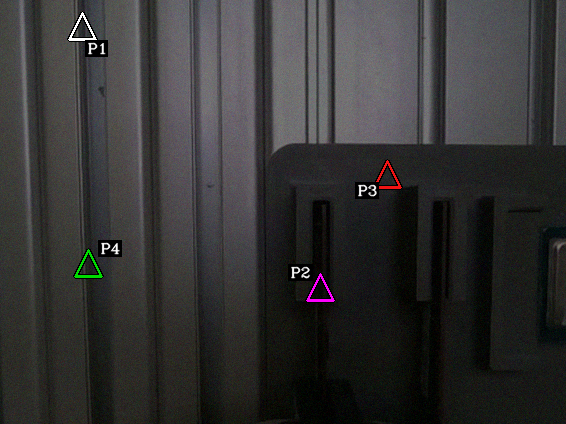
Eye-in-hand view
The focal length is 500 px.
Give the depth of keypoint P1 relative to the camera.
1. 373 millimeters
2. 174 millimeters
2
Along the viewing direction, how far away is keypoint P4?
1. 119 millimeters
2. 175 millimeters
2
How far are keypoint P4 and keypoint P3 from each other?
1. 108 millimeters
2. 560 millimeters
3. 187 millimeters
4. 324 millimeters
1
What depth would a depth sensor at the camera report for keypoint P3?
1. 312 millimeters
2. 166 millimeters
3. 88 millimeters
2
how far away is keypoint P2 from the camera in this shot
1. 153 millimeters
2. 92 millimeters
1
